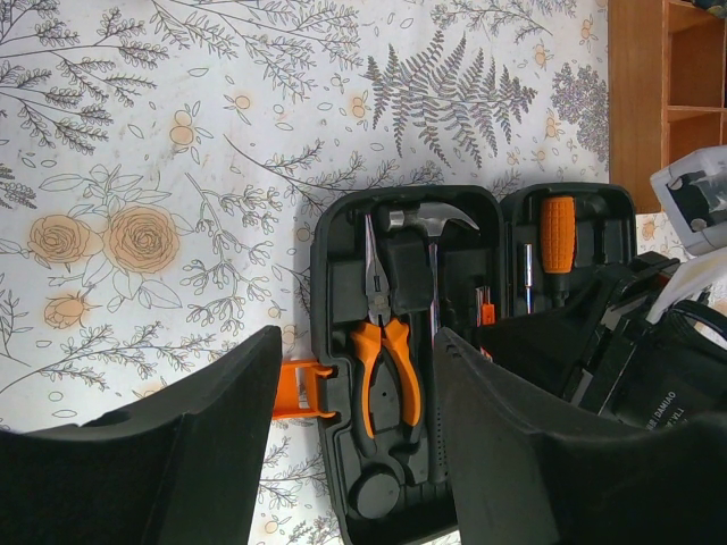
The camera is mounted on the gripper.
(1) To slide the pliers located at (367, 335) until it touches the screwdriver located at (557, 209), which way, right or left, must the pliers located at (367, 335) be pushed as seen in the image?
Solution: right
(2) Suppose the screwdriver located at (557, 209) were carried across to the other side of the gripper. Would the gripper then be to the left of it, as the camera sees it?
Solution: no
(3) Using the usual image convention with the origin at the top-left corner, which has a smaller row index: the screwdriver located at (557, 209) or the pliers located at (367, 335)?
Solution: the screwdriver
